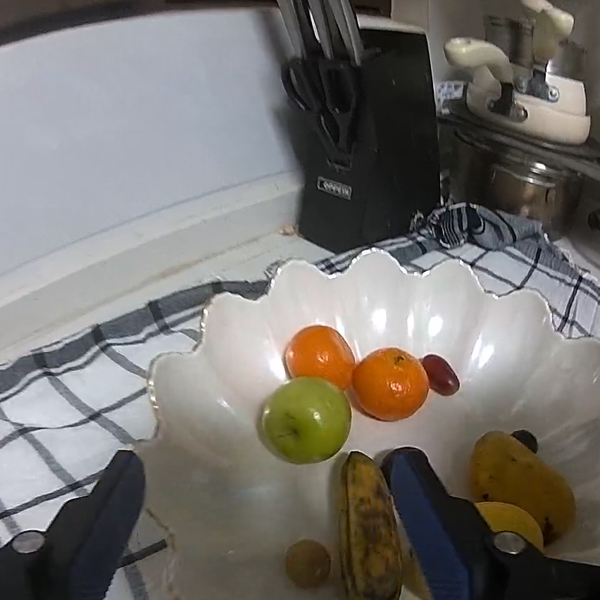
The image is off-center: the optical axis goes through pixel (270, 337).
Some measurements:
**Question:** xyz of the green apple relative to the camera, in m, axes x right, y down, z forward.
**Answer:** (0.020, 0.038, 0.222)

